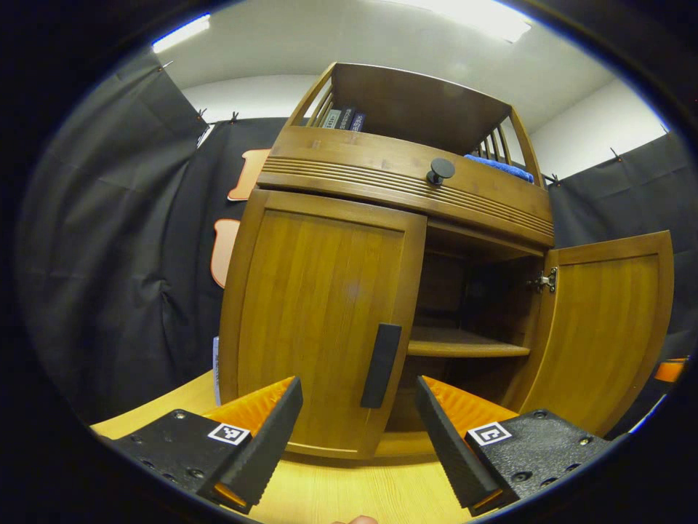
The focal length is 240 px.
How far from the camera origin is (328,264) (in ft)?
1.071

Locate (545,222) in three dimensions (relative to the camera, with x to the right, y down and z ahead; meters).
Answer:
(0.397, -0.095, 0.343)

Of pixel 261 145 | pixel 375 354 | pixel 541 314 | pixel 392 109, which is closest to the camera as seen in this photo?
pixel 375 354

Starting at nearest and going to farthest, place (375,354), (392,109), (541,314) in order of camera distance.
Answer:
(375,354) → (541,314) → (392,109)

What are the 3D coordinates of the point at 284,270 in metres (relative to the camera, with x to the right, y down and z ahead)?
(-0.091, 0.013, 0.322)

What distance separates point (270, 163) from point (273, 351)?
1.121 ft

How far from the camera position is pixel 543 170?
1.121m

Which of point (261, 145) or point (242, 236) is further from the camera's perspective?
point (261, 145)

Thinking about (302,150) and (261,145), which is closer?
(302,150)

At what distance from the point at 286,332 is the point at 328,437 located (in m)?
0.232

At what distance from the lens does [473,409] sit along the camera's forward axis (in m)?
0.086

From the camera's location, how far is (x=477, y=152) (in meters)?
0.743

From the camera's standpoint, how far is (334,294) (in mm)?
322

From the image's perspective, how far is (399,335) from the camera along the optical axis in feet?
0.939

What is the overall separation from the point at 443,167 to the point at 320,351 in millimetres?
366

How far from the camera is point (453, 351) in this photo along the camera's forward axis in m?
0.330

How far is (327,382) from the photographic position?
304mm

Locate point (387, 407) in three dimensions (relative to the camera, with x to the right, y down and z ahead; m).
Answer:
(0.058, 0.262, 0.299)

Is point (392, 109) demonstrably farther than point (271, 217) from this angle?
Yes

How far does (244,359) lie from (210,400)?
0.375 meters

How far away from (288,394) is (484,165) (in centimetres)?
49.3

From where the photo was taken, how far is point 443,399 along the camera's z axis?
0.340 feet

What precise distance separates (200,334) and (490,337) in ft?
3.626
